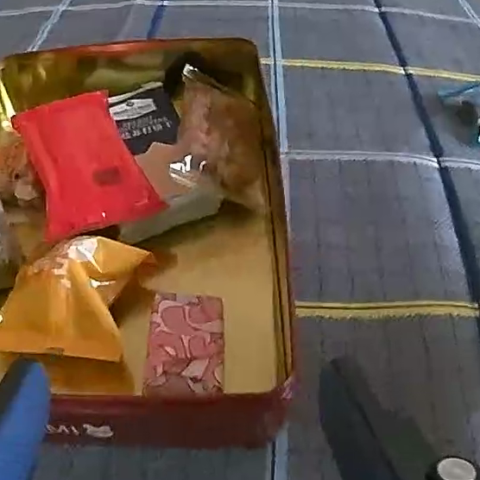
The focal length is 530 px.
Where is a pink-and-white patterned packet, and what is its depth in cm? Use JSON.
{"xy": [185, 344], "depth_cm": 21.1}
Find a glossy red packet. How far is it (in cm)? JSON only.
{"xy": [85, 163], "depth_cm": 27.8}
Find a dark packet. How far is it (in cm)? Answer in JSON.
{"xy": [142, 116], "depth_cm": 32.5}
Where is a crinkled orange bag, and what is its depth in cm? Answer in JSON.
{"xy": [64, 301], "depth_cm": 22.4}
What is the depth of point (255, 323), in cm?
24.6
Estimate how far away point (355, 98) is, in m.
0.357
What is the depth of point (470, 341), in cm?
22.5
